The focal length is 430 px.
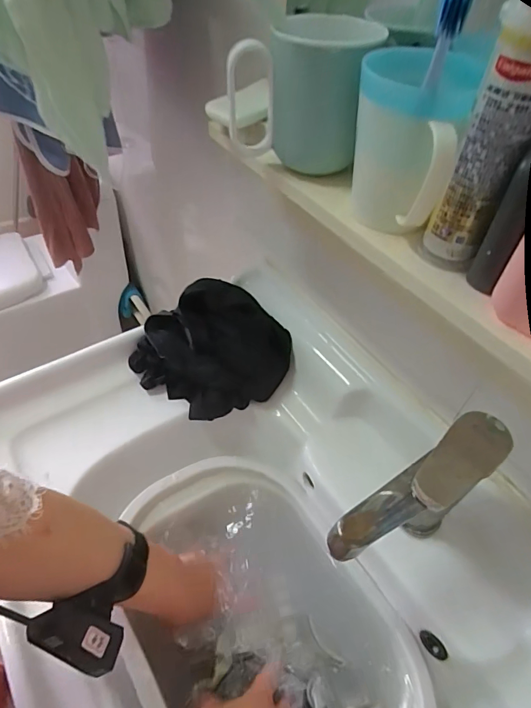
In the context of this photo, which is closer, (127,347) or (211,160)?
(127,347)

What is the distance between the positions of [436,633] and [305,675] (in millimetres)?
137

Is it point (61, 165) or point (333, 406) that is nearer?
point (333, 406)

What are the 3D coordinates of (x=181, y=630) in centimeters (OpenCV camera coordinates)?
(-8.5, 28.1, 43.5)

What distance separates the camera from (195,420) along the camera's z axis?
0.57 metres

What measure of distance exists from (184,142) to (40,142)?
434 mm

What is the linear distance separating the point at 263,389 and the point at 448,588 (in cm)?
30.1

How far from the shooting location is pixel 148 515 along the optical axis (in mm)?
486

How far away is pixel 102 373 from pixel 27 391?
0.09 metres

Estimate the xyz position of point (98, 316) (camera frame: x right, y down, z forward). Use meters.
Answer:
(-0.536, -0.119, 1.375)

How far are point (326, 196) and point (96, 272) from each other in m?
1.11

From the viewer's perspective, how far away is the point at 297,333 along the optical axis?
0.59m

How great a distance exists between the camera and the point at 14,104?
1.758 ft

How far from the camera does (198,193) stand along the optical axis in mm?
1140

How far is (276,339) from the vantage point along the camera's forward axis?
568mm

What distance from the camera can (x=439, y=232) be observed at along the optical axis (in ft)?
0.96

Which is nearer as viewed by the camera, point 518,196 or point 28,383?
point 518,196

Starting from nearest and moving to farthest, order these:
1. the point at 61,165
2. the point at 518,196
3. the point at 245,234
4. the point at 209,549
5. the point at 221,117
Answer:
the point at 518,196 < the point at 221,117 < the point at 209,549 < the point at 61,165 < the point at 245,234

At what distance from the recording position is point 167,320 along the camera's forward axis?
1.927 feet

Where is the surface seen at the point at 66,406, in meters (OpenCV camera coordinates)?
(-0.258, 0.068, 0.556)

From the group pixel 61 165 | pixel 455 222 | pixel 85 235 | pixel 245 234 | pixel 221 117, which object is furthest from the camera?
pixel 245 234

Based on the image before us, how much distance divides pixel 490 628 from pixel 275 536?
0.766 feet

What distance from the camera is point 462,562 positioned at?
445 mm
